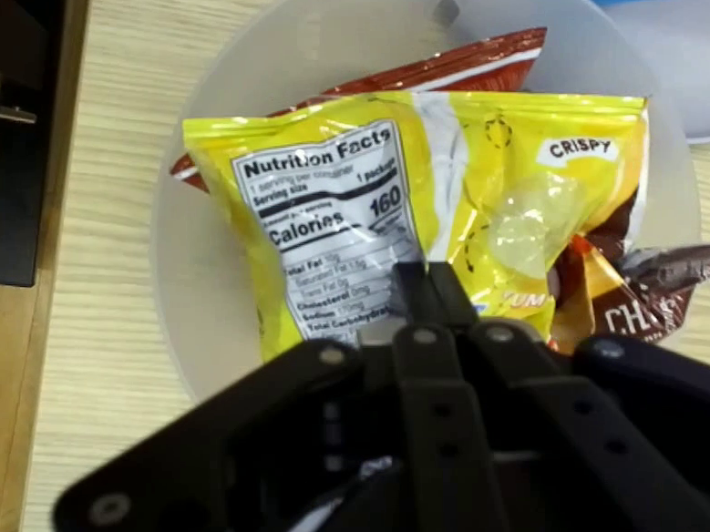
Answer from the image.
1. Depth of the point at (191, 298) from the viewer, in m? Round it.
Roughly 0.24m from the viewpoint.
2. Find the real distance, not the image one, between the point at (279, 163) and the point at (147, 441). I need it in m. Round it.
It's about 0.08m.
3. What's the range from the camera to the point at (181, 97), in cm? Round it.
Roughly 29cm.
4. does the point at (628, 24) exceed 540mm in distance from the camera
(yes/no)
no
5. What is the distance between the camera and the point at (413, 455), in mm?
The camera is 90mm from the point at (413, 455).
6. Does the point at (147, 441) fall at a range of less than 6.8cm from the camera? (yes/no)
no
